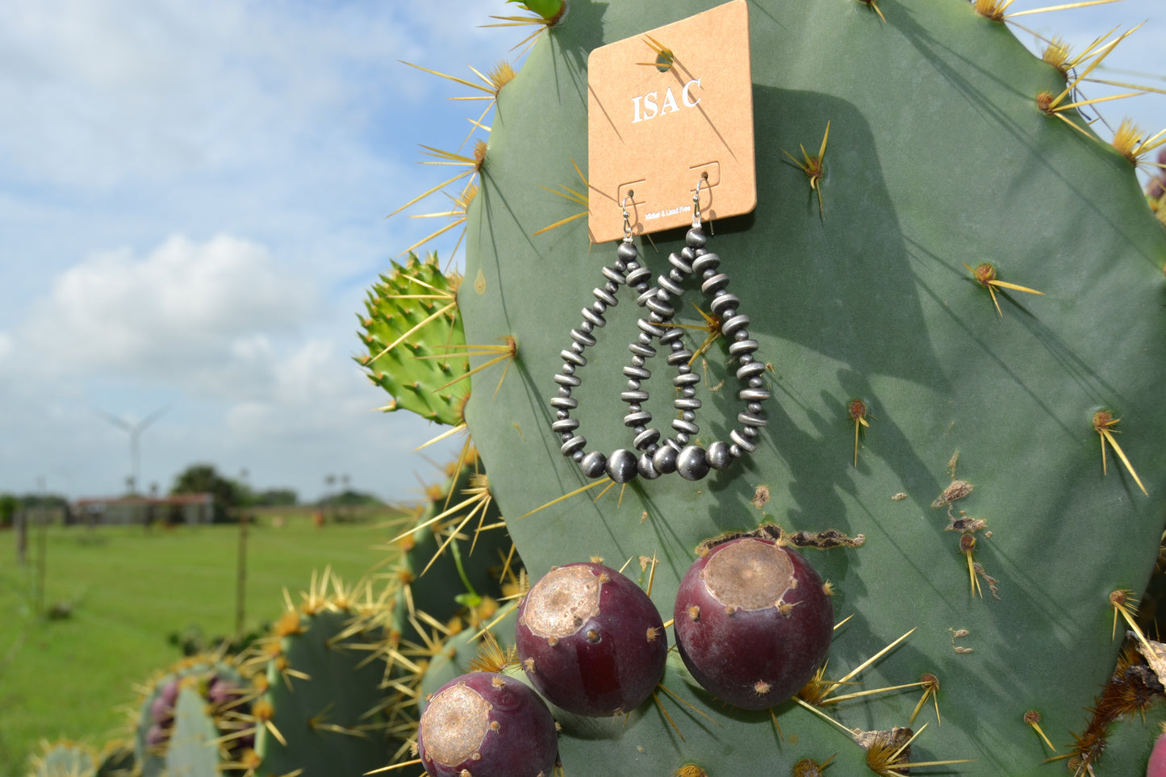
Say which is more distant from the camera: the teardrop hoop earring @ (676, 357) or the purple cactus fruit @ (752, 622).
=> teardrop hoop earring
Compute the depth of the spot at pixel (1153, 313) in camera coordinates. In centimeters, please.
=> 28.3
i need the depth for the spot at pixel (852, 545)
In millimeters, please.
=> 307
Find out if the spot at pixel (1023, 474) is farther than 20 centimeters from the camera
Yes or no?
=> yes
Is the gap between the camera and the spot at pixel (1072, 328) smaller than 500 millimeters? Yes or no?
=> yes
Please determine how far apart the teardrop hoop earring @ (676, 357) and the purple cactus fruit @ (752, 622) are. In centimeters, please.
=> 9.8
